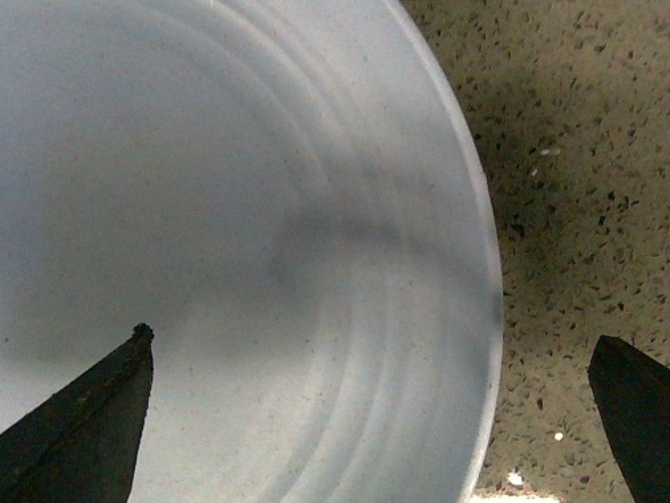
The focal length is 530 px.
Prompt: please estimate depth for the spot at [94, 293]
Report lengths in m. Return JSON.
Response: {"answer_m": 0.128}

Prompt: please estimate depth for the spot at [499, 280]
Report lengths in m. Return JSON.
Response: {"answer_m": 0.106}

Prompt: please estimate depth for the spot at [644, 77]
Report lengths in m. Return JSON.
Response: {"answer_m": 0.138}

Prompt: please estimate depth for the spot at [474, 303]
Report lengths in m. Return JSON.
Response: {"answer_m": 0.109}

Prompt: please estimate depth for the spot at [145, 19]
Report lengths in m. Return JSON.
Response: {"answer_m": 0.124}

